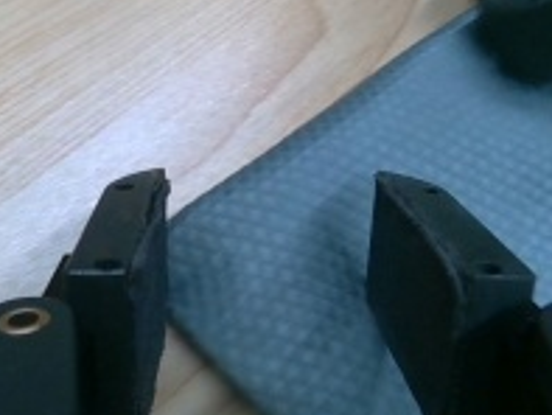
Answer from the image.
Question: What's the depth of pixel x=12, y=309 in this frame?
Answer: 0.07 metres.

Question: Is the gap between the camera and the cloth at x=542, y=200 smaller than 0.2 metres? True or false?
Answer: True.

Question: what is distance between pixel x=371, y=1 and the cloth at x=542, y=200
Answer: 0.07 metres.

